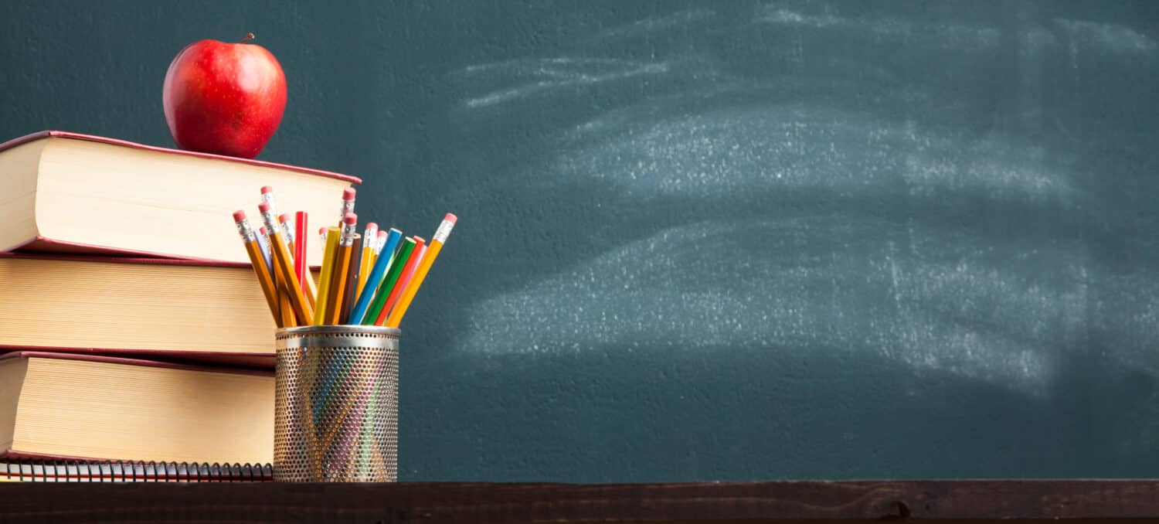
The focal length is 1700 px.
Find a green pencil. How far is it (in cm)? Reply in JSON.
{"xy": [389, 282], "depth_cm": 108.4}
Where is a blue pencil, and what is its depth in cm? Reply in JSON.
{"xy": [375, 277], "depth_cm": 108.6}
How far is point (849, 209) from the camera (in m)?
1.524
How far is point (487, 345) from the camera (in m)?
1.468
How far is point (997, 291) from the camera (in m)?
1.525
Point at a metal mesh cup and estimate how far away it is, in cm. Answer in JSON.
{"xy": [336, 405], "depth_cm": 105.1}
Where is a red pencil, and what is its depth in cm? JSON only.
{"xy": [402, 280], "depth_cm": 109.4}
